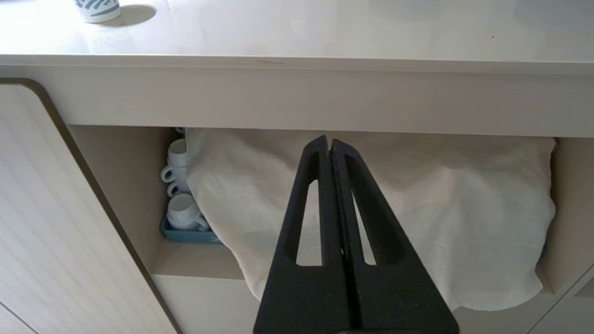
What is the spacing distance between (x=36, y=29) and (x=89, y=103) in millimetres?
123

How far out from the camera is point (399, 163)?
28.26 inches

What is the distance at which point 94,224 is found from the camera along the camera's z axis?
26.30 inches

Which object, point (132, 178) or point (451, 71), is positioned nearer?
point (451, 71)

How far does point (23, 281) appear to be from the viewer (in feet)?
2.801

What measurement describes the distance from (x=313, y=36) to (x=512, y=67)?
227 mm

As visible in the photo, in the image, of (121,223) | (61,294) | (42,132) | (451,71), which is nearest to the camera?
(451,71)

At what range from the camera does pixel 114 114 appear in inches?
20.11

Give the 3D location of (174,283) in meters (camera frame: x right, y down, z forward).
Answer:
(-0.263, 0.248, 0.814)

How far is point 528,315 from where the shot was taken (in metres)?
0.802

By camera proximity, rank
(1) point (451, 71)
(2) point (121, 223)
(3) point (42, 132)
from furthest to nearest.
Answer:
1. (2) point (121, 223)
2. (3) point (42, 132)
3. (1) point (451, 71)

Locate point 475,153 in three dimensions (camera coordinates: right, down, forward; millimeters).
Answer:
(337, -27, 716)

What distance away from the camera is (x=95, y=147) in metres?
0.596

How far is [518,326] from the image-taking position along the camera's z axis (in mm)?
844

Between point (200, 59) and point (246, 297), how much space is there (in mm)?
567

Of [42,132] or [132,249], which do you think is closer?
[42,132]

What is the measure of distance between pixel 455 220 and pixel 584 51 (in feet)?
1.215

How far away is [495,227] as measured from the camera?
28.89 inches

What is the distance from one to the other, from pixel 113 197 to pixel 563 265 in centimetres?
84.2

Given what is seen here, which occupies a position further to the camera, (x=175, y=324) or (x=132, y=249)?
(x=175, y=324)

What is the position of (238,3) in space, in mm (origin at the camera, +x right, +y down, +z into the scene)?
(-85, -238, 548)

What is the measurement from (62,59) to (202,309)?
638 millimetres

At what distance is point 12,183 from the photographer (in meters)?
0.612
